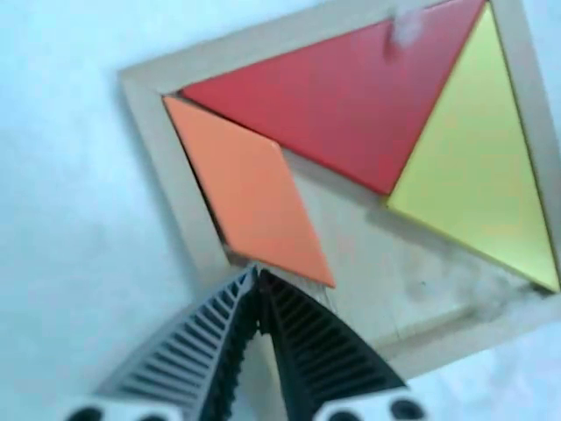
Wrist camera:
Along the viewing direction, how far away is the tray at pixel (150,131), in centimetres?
11.1 centimetres
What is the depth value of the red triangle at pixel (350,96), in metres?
0.116 metres
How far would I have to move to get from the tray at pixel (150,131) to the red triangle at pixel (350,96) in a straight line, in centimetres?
5.8 centimetres
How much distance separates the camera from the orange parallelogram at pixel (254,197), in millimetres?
117 millimetres
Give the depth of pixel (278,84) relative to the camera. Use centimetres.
11.4 centimetres
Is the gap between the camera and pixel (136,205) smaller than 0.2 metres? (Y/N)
Y
